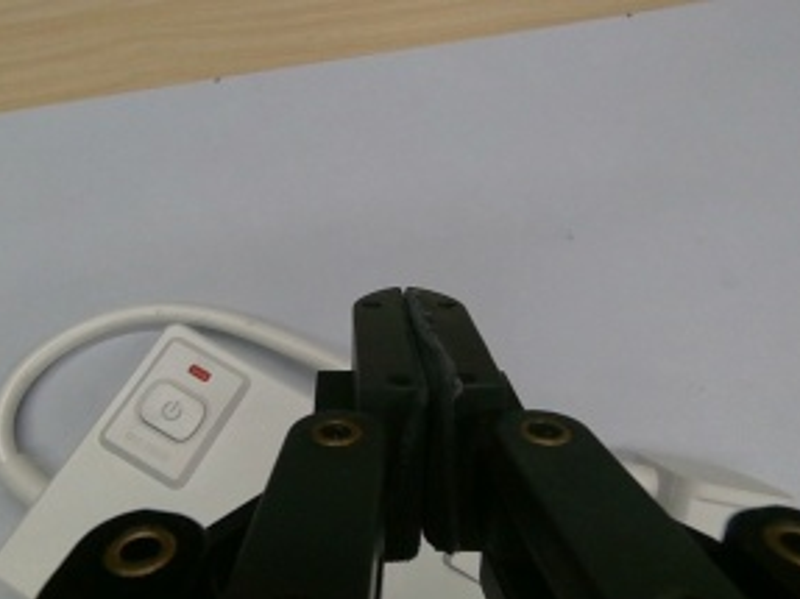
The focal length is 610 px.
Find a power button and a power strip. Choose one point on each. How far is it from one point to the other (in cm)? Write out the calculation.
Power button: pixel (171, 410), depth ≈ 17.5 cm
Power strip: pixel (177, 452), depth ≈ 17.1 cm
Difference in the image plane ≈ 1.2 cm
Depth difference = 17.5 − 17.1 = 0.4 cm
Total distance = √(difference in the image plane² + depth difference²) = √(1.2² + 0.4²) = 1.3 cm
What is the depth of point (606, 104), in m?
0.27
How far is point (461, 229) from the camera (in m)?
0.24
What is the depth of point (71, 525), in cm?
16.4
